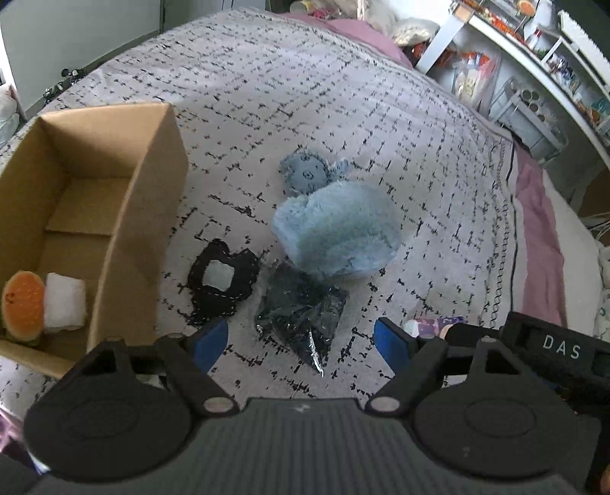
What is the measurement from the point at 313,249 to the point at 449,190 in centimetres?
25.5

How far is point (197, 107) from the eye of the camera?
12.07 inches

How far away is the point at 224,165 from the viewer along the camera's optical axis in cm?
27.3

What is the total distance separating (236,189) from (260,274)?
3.62 inches

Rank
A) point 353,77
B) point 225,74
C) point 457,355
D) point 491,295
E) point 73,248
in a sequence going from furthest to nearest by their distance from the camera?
point 353,77 > point 225,74 > point 491,295 > point 73,248 > point 457,355

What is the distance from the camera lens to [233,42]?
402mm

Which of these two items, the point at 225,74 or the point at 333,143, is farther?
the point at 225,74

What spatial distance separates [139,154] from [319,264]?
0.607 feet

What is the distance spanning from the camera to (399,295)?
253mm

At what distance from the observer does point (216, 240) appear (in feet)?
0.736

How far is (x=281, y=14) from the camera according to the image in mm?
548

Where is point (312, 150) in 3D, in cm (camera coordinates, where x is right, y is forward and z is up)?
(1.2, 30.3, 11.6)

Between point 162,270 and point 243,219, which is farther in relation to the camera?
point 243,219

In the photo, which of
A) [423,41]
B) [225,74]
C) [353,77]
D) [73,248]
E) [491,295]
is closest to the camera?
[73,248]

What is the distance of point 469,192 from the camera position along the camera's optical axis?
1.165 ft

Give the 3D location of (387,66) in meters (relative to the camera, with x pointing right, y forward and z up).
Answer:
(0.179, 0.482, 0.396)

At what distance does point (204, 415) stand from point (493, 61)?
109.5 centimetres

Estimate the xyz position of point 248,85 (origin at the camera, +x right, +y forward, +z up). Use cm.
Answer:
(-7.7, 34.8, 24.0)

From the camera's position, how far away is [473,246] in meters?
0.310

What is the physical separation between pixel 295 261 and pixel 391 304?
0.334ft

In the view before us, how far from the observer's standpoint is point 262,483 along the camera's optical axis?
1.46 inches

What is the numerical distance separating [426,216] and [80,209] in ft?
1.224
